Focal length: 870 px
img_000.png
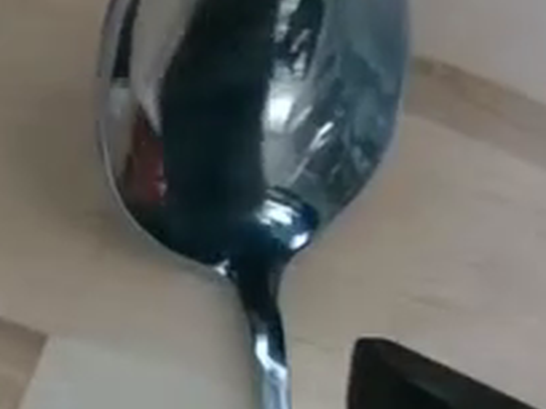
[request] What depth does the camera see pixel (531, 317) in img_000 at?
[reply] Roughly 13.0 cm.
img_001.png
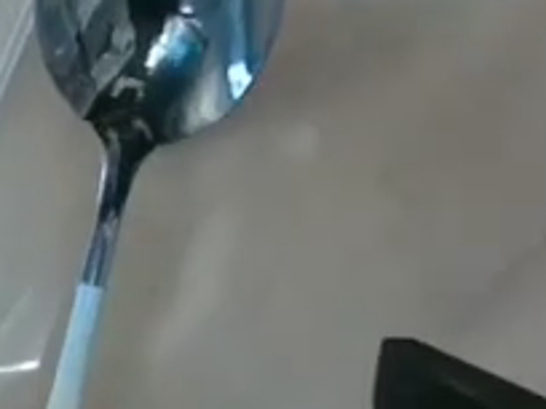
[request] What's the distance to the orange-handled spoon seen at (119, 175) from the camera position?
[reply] Roughly 13.3 cm.
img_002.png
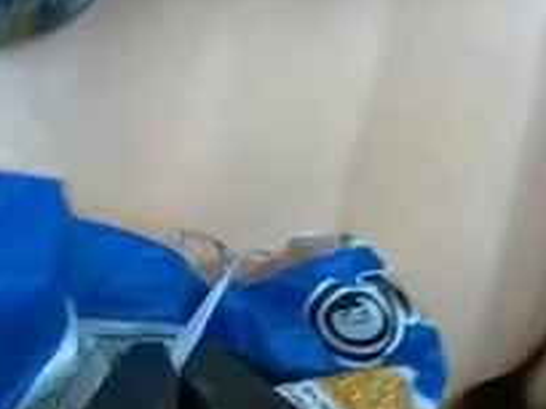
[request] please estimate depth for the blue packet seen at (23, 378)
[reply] Roughly 9.7 cm.
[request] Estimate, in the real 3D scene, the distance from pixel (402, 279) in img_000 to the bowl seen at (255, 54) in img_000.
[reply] Roughly 4.4 cm.
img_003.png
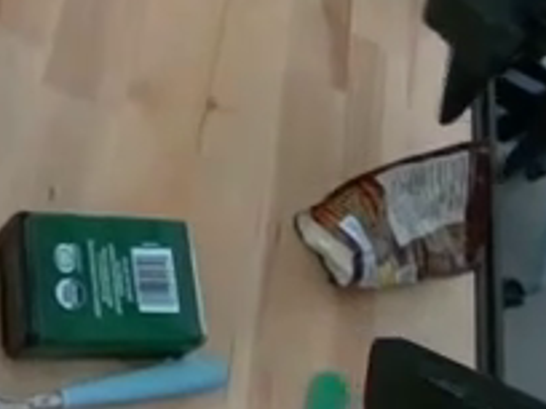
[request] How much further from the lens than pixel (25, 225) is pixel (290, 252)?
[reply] Roughly 11.5 cm.
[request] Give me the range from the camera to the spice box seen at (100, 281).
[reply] Roughly 35.4 cm.
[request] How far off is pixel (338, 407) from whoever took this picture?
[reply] Roughly 43.7 cm.
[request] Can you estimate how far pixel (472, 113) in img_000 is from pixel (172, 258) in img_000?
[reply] Roughly 4.1 cm.
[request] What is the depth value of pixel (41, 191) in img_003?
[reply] Roughly 38.7 cm.
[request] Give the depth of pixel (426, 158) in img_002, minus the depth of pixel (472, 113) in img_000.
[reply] 10.5 cm.
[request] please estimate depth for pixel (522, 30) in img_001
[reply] Roughly 14.5 cm.
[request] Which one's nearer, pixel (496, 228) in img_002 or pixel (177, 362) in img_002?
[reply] Pixel (177, 362) in img_002.
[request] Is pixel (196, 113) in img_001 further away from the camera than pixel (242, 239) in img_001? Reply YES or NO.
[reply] NO.
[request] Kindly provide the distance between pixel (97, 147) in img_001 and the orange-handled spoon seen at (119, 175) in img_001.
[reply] Roughly 1.6 cm.
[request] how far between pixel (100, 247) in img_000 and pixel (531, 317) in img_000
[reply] Roughly 6.1 cm.
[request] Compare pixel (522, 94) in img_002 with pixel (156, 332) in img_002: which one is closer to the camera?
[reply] Pixel (156, 332) in img_002.
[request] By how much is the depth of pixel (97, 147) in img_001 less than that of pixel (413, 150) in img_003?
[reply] 40.0 cm.
